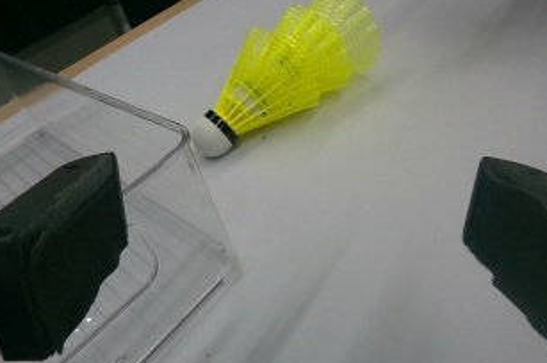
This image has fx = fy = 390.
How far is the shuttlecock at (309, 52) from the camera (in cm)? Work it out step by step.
Actual size ≈ 13.1 cm
Opposite edges: (206, 114), (371, 16)
Size in the image = sqrt((371 - 206)^2 + (114 - 16)^2) = 192 px
Depth = focal length * actual size / size in the image = 390 * 13.1 / 192 = 26.6 cm
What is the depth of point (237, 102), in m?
0.24
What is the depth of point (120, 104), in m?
0.16
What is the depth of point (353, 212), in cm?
20.0
